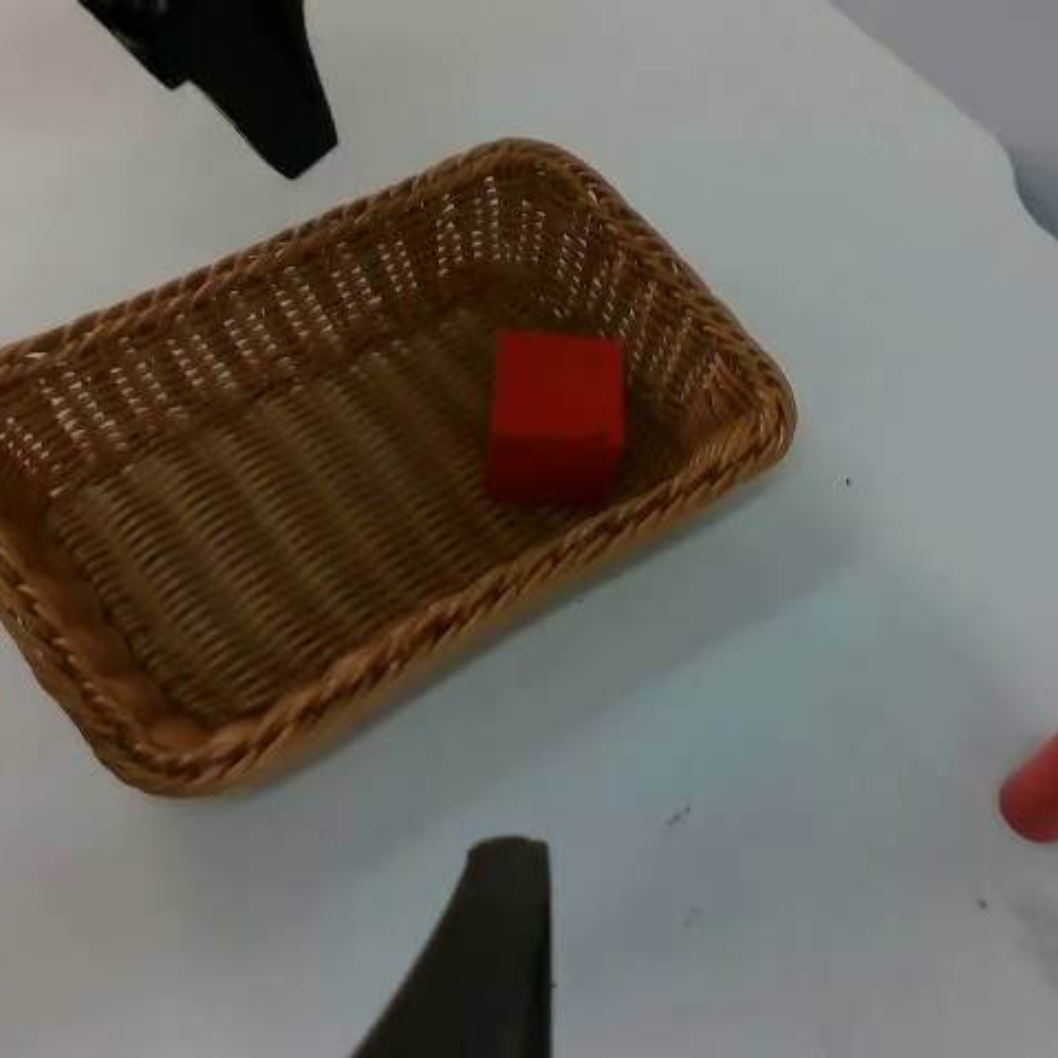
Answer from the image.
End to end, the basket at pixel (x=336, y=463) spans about 295 mm.
